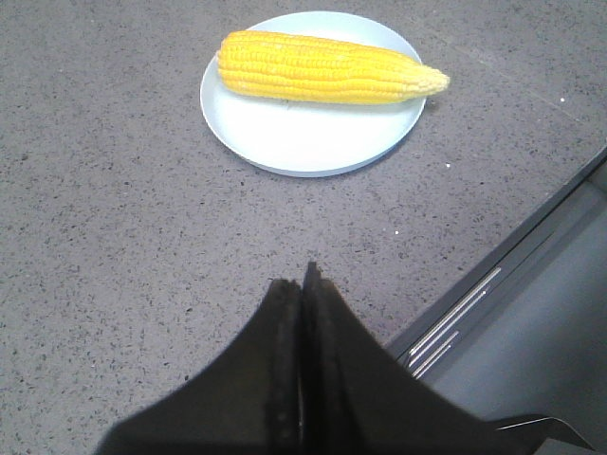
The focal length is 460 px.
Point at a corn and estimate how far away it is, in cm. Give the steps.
Pixel: (262, 63)
Edges: (218, 59), (448, 83)
Apparent size = √((448 − 218)² + (83 − 59)²) = 231 px
Actual size ≈ 17.9 cm
Distance from the camera = focal length × actual size ÷ apparent size = 460 × 17.9 ÷ 231 = 35.6 cm
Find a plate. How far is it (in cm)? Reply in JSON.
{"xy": [289, 137], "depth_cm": 36.8}
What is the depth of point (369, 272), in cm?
30.6
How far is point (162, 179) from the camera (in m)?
0.36
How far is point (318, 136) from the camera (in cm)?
36.8
